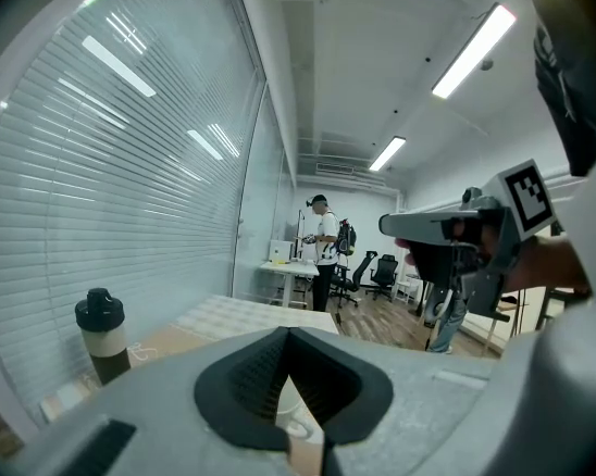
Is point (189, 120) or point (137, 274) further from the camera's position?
point (189, 120)

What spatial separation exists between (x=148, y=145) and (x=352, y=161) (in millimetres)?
4311

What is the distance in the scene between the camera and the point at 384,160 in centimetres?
279.2

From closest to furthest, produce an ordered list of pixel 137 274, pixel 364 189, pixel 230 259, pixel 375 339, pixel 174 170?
1. pixel 137 274
2. pixel 174 170
3. pixel 230 259
4. pixel 375 339
5. pixel 364 189

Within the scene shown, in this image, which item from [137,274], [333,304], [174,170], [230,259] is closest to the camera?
[137,274]

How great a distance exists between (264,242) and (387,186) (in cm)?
389.6

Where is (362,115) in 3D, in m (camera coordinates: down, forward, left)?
(-2.131, 2.433, -1.137)

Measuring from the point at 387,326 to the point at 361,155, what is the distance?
3619mm

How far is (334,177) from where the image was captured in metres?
3.98

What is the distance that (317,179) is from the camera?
13.115 feet

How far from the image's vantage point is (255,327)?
545mm

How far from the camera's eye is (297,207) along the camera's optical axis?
432.0 centimetres

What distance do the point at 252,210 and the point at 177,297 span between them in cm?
91.1

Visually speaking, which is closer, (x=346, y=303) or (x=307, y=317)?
(x=307, y=317)

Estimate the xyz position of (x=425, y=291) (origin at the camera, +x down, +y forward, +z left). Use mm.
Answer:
(1002, 2664, -2490)

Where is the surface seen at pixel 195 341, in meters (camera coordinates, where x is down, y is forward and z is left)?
(0.313, 0.388, 0.309)

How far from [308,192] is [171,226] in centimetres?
408.6

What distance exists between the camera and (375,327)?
2085mm

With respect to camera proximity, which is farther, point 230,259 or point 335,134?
point 335,134

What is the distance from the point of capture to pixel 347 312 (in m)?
2.54

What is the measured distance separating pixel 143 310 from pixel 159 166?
17.47 inches

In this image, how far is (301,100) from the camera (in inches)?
91.73

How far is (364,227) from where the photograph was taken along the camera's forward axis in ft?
14.03
